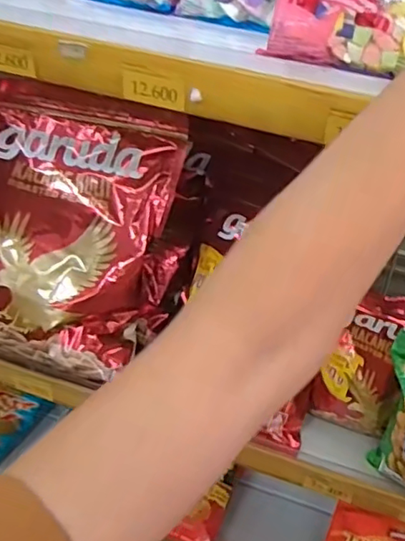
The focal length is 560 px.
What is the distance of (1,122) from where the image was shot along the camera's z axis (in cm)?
64.3

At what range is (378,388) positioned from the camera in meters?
0.530

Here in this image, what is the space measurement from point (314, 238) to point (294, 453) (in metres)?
0.384

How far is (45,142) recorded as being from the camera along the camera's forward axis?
0.632 m

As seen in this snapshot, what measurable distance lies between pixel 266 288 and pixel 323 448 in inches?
15.19

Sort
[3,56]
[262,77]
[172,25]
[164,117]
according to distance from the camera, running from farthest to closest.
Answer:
[172,25] > [164,117] > [3,56] > [262,77]

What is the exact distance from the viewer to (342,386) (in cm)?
54.8

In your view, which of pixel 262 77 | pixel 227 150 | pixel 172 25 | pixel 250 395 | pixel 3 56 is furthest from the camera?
pixel 227 150

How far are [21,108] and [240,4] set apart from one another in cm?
26.3

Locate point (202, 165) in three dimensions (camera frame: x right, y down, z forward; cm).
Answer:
(0.2, -13.1, 71.3)

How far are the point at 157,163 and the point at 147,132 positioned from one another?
3.3 centimetres

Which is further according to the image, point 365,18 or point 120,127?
point 120,127

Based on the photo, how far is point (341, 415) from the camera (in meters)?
0.573

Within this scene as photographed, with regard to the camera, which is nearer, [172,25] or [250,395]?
[250,395]

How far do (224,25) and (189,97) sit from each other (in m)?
0.254

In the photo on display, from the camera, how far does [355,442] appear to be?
578mm

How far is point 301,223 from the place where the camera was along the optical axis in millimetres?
256

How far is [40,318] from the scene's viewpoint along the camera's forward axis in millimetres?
598

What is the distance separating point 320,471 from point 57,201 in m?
0.396

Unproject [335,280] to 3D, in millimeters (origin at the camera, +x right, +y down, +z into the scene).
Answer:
(65, 5, 264)

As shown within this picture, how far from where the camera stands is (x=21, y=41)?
0.444 meters

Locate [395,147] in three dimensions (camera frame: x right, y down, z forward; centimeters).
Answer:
(9.5, -6.0, 27.0)

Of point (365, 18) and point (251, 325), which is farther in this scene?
point (365, 18)
